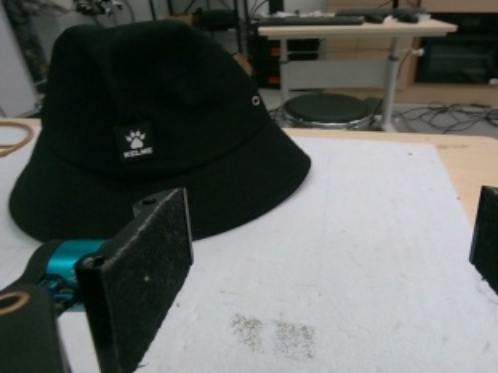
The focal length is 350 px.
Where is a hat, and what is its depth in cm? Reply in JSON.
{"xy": [148, 120], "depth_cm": 29.7}
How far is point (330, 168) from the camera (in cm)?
37.6
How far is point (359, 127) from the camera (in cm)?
119.6
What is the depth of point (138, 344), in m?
0.07
